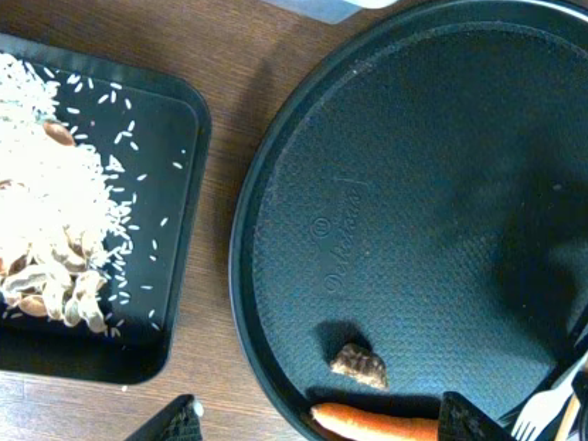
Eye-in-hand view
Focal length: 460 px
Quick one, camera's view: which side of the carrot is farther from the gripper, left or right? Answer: right
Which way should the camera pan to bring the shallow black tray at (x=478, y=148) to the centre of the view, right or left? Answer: right
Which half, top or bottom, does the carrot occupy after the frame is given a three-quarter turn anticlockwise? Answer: bottom
